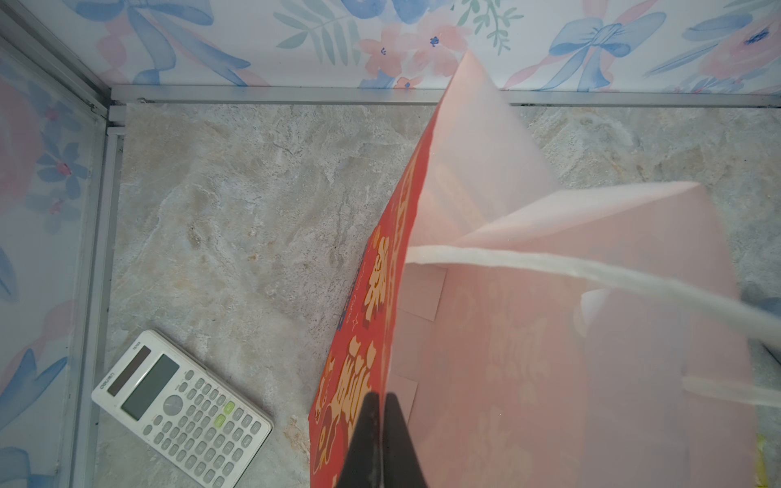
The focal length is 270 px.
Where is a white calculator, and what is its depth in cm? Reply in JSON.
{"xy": [158, 392], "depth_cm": 28.1}
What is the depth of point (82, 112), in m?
0.358
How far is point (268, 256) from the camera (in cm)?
33.4
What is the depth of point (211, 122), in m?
0.356
